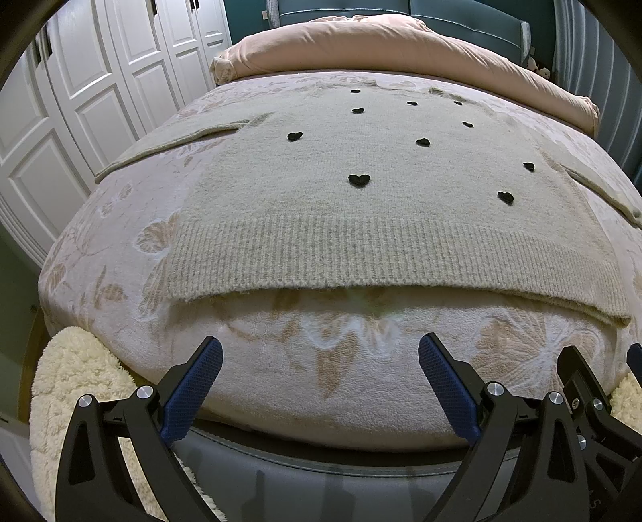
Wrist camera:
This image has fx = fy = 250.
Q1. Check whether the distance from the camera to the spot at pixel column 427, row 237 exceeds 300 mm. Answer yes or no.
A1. no

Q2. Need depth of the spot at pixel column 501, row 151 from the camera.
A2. 252 mm

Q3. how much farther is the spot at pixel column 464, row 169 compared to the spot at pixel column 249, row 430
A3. 91 mm

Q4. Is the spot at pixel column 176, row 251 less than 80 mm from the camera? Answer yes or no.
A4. no

